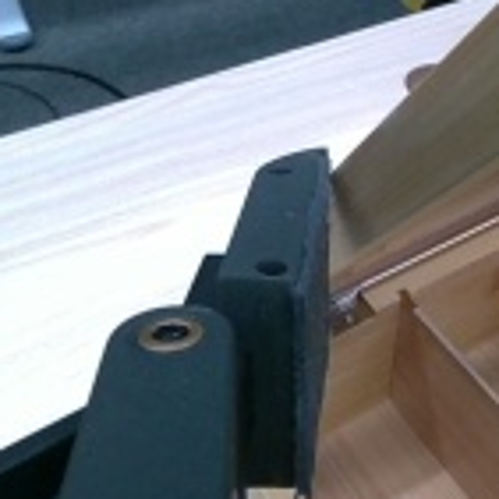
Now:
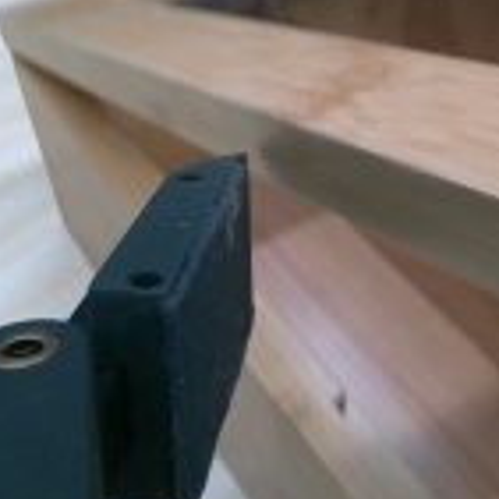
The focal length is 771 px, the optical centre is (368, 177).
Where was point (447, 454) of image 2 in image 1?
out of view
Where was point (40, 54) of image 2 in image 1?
hidden
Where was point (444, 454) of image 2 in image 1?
out of view
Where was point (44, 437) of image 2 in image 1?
on the gripper
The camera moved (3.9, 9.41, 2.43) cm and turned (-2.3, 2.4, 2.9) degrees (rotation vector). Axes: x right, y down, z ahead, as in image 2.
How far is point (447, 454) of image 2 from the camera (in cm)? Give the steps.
Match in image 1: out of view, so can't triangulate
Depth ~ 21.4 cm
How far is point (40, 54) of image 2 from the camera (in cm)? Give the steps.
Match in image 1: hidden, so can't triangulate
Depth ~ 21.8 cm
